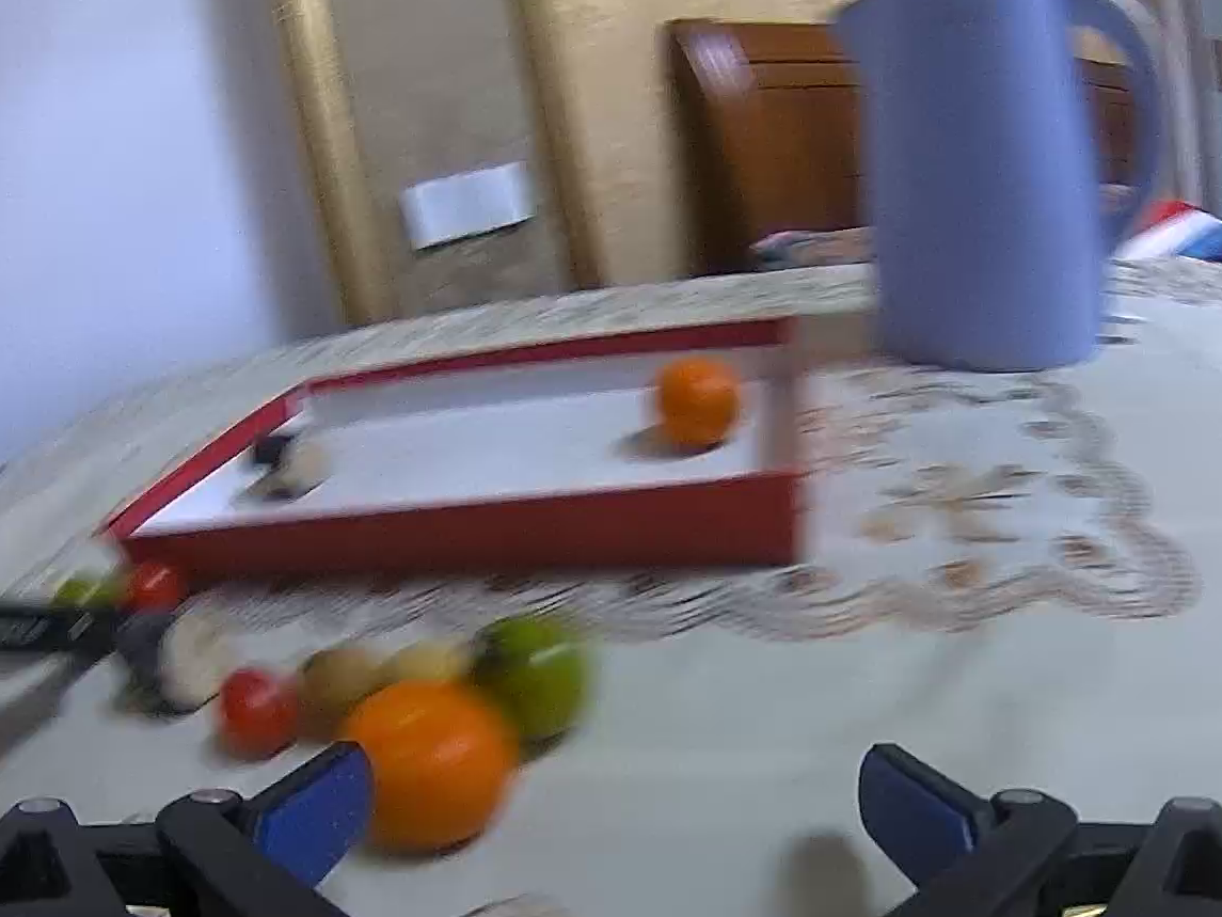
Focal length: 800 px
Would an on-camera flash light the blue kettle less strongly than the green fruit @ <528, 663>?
yes
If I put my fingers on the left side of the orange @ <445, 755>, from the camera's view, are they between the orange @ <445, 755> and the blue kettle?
no
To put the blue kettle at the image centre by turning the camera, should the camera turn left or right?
right
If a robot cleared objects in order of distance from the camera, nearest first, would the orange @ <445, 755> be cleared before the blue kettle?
yes
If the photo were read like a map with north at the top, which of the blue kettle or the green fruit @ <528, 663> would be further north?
the blue kettle
